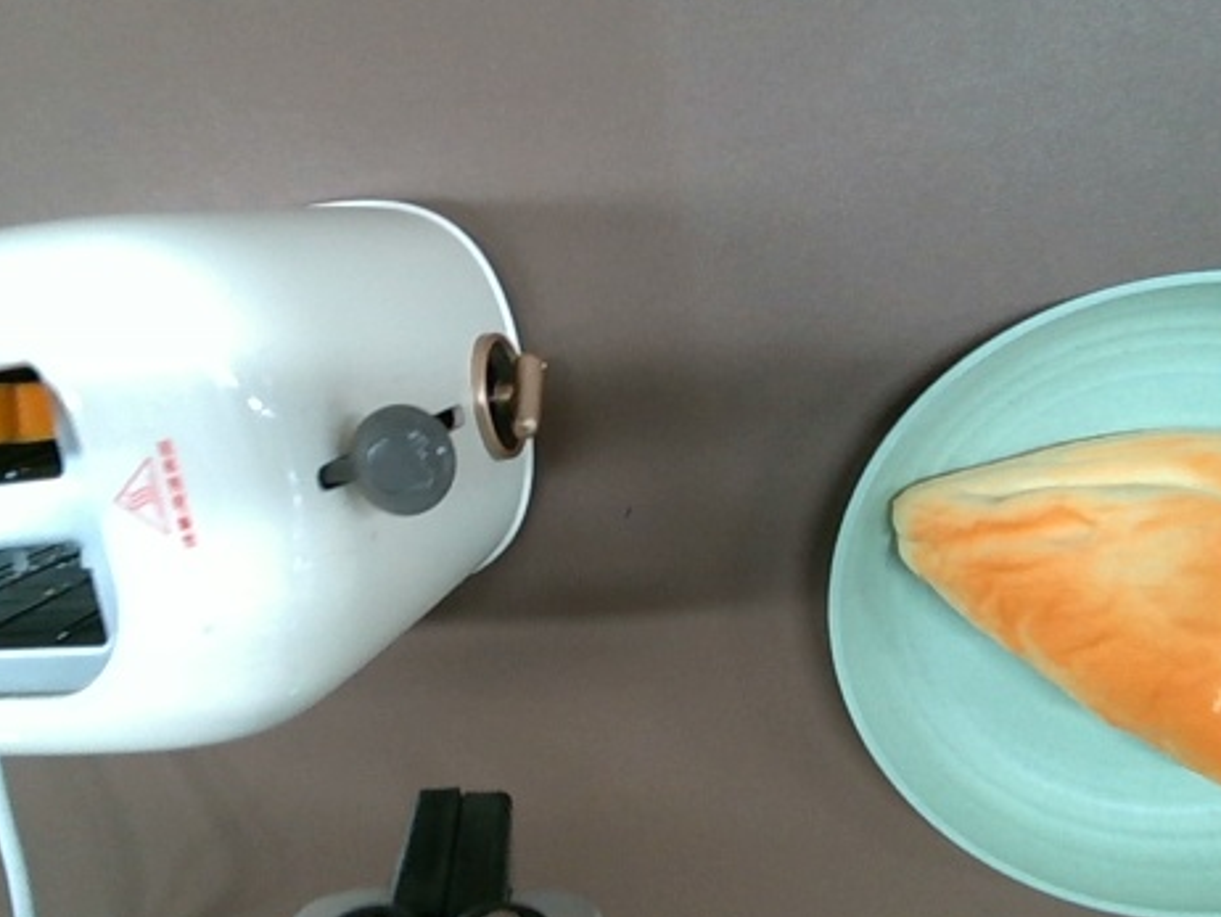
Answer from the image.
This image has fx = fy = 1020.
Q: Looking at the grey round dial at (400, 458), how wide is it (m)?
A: Around 0.023 m, I'd say.
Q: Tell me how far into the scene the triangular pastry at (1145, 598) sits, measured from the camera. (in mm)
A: It's about 273 mm away.
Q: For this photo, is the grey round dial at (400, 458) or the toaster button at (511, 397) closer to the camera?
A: the grey round dial
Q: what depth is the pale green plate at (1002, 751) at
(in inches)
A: It's roughly 13.3 in from the lens.
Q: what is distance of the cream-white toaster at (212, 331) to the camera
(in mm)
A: Looks like 217 mm.
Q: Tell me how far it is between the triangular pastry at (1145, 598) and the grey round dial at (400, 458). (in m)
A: Approximately 0.205 m.
